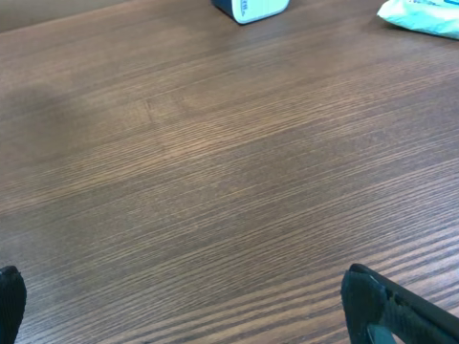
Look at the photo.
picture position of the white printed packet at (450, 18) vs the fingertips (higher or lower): higher
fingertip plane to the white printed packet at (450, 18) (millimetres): 297
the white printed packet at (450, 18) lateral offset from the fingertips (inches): 11.1 right
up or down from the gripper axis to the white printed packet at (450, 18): up
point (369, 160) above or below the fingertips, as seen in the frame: above
